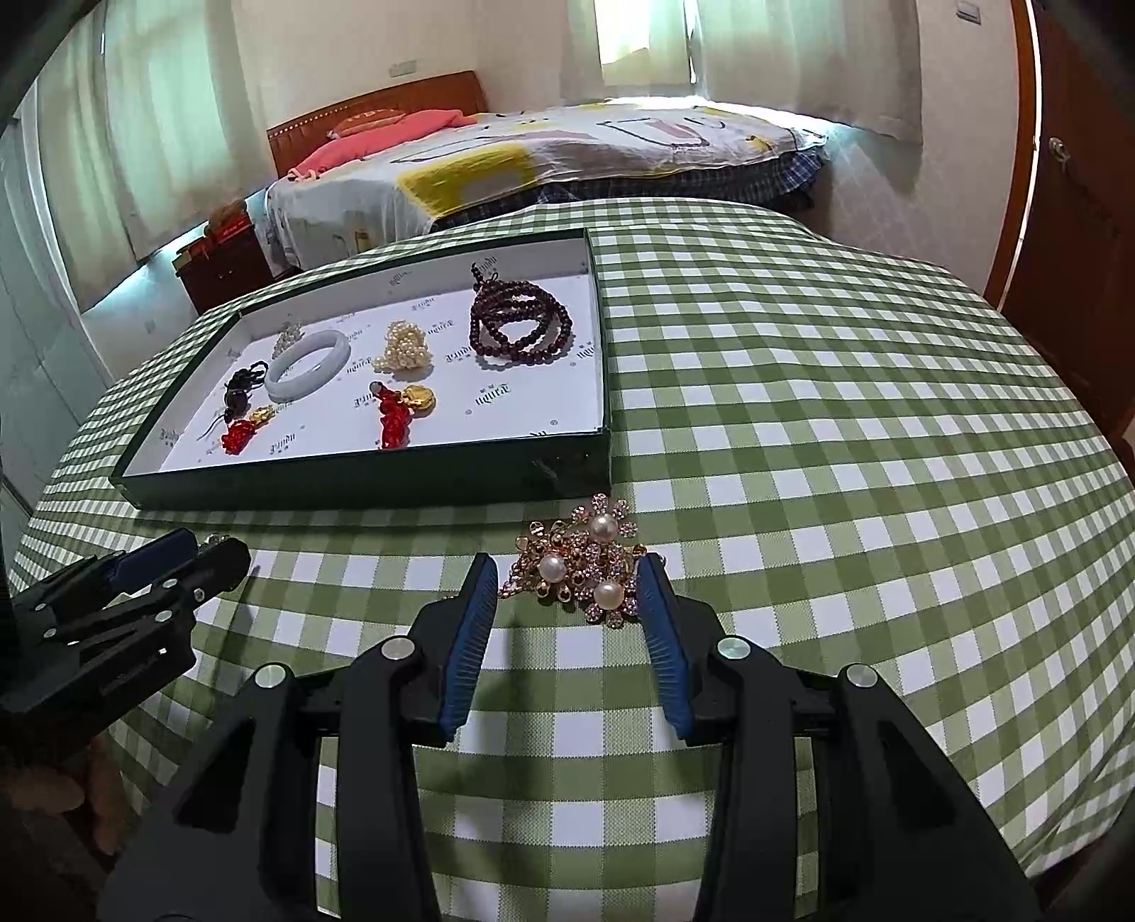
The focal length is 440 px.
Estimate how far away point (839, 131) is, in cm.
97.2
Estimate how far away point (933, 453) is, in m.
0.161
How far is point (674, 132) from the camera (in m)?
0.825
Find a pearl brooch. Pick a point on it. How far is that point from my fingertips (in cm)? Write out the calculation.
Where the fingertips would meet: pixel (571, 578), depth: about 12.9 cm
Pearl brooch: pixel (582, 561), depth: about 13.7 cm
Forward = object depth - fingertip depth = 13.7 - 12.9 = 0.8 cm
Right of the fingertips: about 0.4 cm
Down from the fingertips: about -0.4 cm
Straight-line distance = sqrt(forward^2 + right^2 + down^2) = sqrt(0.8^2 + 0.4^2 + (-0.4)^2) = 1.0 cm
